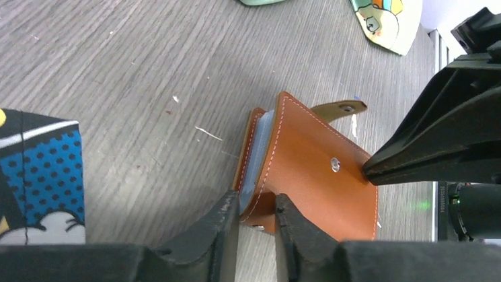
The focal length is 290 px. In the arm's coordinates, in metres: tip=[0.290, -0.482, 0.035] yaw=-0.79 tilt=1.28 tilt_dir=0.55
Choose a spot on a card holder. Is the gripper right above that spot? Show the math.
Card holder: pixel (312, 161)
Where the gripper would land: (254, 198)
Offset right in the picture ≈ 0.032 m
Offset up in the picture ≈ 0.024 m
Picture right, in the arm's axes = (cos(yaw), sin(yaw)) = (cos(-0.79), sin(-0.79)) = (0.704, -0.710)
Picture up, in the arm's axes = (-sin(yaw), cos(yaw)) = (0.710, 0.704)
Move = offset right × picture right + offset up × picture up = 0.032 × (0.704, -0.710) + 0.024 × (0.710, 0.704) = (0.040, -0.006) m
New position = tip + move = (0.290, -0.482) + (0.040, -0.006) = (0.330, -0.488) m
Distance to move = √(0.040² + (-0.006)²) = 0.040 m
Lined up (within 0.02 m)? 0.040 ≥ 0.02, so no
